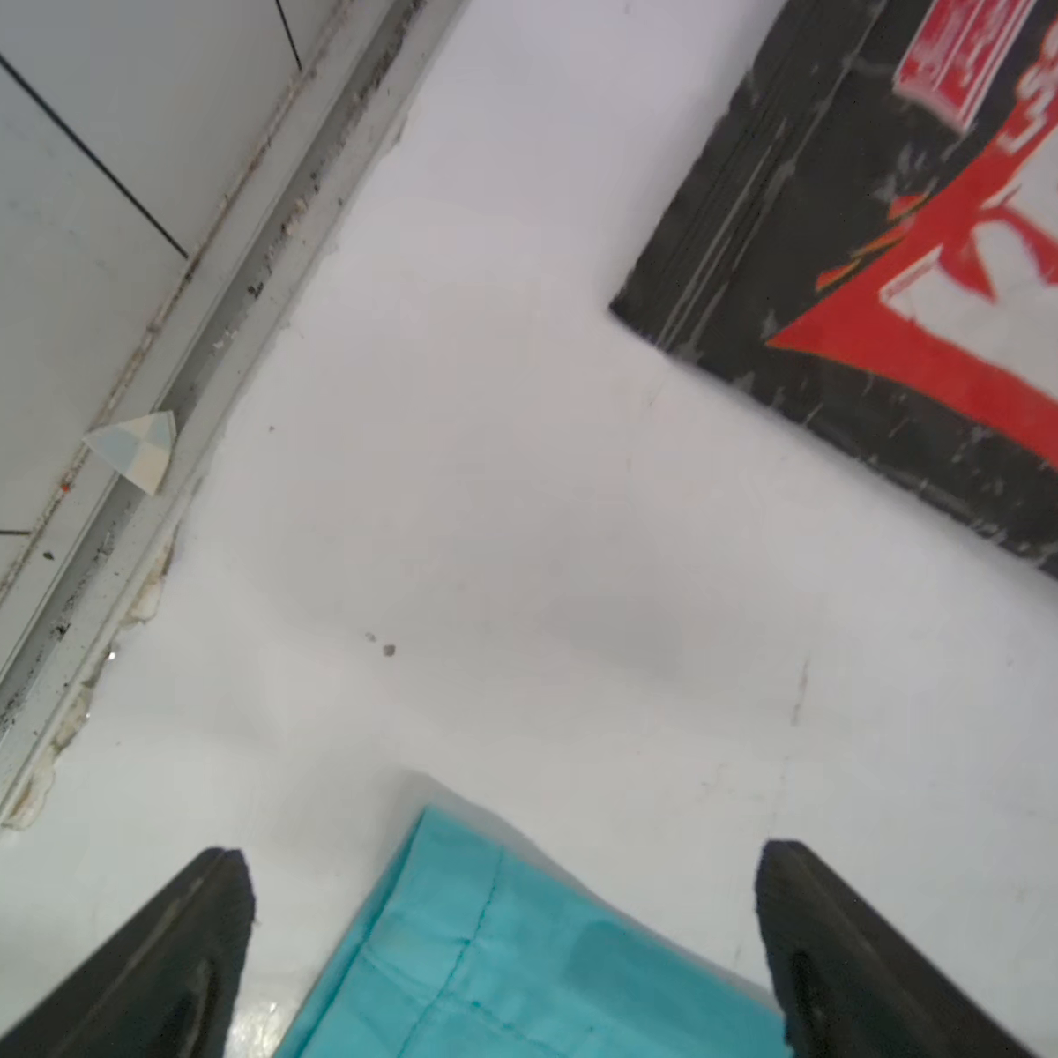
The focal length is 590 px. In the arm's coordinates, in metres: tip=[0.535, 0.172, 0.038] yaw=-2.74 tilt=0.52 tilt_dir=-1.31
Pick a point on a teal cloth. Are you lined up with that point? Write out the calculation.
Teal cloth: at (483, 964)
Going straight down, the gripper lands at: (466, 808)
Offset right in the image ≈ 0.004 m
Offset up in the image ≈ -0.028 m
Image right, in the arm's axes = (cos(yaw), sin(yaw)) = (cos(-2.74), sin(-2.74)) = (-0.920, -0.391)
Image up, in the arm's axes = (-sin(yaw), cos(yaw)) = (0.391, -0.920)
Move = offset right × image right + offset up × image up = 0.004 × (-0.920, -0.391) + (-0.028) × (0.391, -0.920) = (-0.015, 0.024) m
Target = tip + move = (0.535, 0.172) + (-0.015, 0.024) = (0.520, 0.196) m
Length of the move = √((-0.015)² + 0.024²) = 0.028 m
Lined up (within 0.02 m)? 0.028 ≥ 0.02, so no
